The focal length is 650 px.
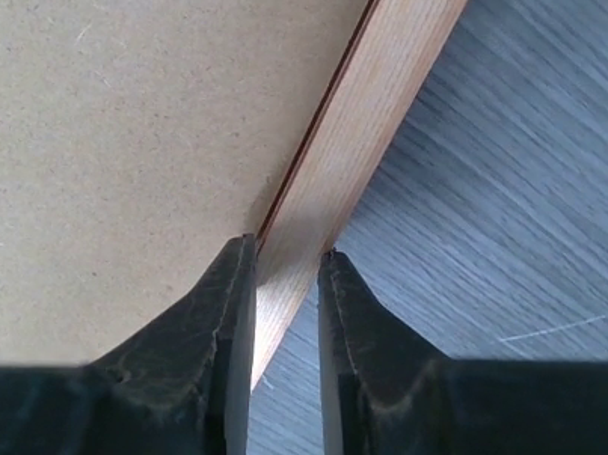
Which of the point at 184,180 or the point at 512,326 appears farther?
the point at 512,326

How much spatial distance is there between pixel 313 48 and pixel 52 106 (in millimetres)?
61

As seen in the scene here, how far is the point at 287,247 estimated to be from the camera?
0.145 meters

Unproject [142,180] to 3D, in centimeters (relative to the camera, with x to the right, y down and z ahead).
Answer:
(-3.9, -1.2, 15.6)

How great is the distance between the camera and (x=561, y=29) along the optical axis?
13.1 cm

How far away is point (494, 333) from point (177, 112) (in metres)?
0.102

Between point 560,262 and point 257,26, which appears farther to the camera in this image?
point 560,262

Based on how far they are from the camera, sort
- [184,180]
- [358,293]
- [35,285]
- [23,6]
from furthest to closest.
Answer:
[35,285] > [184,180] > [23,6] > [358,293]

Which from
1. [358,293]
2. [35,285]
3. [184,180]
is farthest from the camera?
[35,285]

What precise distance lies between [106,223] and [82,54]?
44 mm

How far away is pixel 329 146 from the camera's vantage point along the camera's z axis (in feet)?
0.434

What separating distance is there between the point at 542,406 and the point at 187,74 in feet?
0.396

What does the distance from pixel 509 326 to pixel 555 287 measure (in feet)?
0.055

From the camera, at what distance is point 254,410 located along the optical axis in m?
0.203

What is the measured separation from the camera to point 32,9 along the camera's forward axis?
13.3cm

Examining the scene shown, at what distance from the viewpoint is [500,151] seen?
148 millimetres

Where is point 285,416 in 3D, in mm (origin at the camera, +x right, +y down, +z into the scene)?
(-6, 57, 203)

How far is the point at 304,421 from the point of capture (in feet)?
0.669

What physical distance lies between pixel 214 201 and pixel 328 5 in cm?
5.5

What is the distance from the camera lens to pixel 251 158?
152 millimetres

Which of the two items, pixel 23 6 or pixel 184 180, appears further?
pixel 184 180

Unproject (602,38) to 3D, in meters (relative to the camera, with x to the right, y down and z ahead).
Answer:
(0.061, -0.039, 0.132)

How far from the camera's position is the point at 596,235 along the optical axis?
15.8 centimetres
